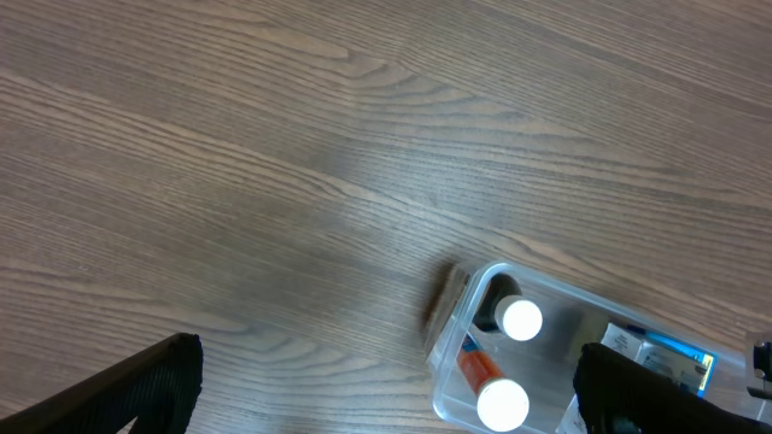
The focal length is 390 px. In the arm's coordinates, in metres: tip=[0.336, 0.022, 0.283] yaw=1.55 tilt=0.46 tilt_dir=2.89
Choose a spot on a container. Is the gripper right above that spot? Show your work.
Container: pixel (537, 361)
Spot straight below the gripper: (352, 250)
Error right in the image: about 0.191 m
Error up in the image: about -0.114 m
Image right, in the arm's axes = (cos(yaw), sin(yaw)) = (cos(1.55), sin(1.55)) = (0.021, 1.000)
Image up, in the arm's axes = (-sin(yaw), cos(yaw)) = (-1.000, 0.021)
Move = error right * image right + error up * image up = 0.191 * (0.021, 1.000) + (-0.114) * (-1.000, 0.021) = (0.118, 0.189) m
Target = tip + move = (0.336, 0.022) + (0.118, 0.189) = (0.454, 0.211) m
Distance to move = sqrt(0.118^2 + 0.189^2) = 0.223 m
Lined up (within 0.02 m)? 0.223 >= 0.02, so no
